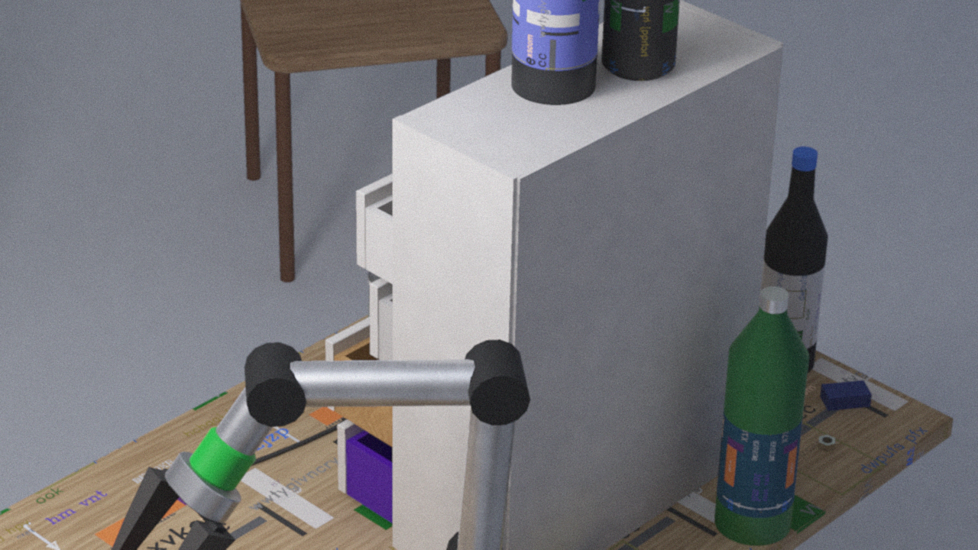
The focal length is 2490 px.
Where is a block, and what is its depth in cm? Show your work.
Location: (846, 395)
Opposite edges: (821, 397), (870, 393)
Size in the image = sqrt((870 - 821)^2 + (397 - 393)^2) = 49 px
True size: about 6.1 cm
Distance = focal length * true size / size in the image = 2490 * 6.1 / 49 = 310.0 cm
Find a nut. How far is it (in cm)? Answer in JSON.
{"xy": [827, 443], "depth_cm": 297.6}
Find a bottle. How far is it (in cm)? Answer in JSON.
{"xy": [798, 250], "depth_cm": 300.9}
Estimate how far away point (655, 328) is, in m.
2.707
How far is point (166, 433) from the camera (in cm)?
298.3
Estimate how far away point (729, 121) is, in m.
2.654
